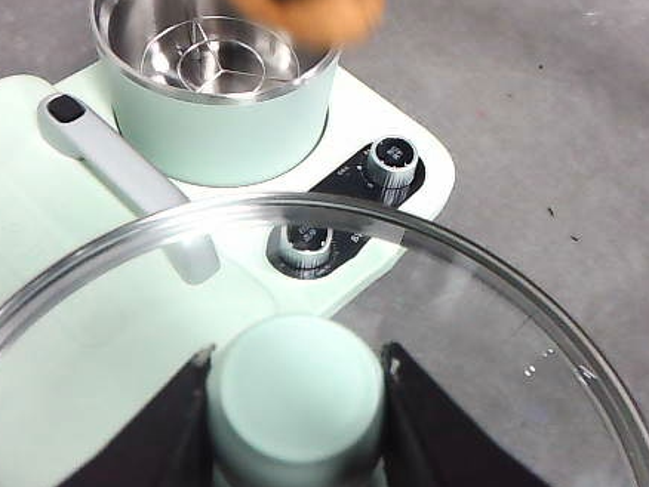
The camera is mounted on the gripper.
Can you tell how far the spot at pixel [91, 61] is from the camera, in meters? 0.566 meters.
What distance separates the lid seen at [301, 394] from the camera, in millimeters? 100 millimeters.
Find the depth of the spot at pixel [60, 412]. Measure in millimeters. 327 millimeters.
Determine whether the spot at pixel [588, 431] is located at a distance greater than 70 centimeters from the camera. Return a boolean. False
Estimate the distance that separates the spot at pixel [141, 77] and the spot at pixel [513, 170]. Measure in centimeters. 31.5 centimeters.
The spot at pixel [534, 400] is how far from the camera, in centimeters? 38.7 centimeters.
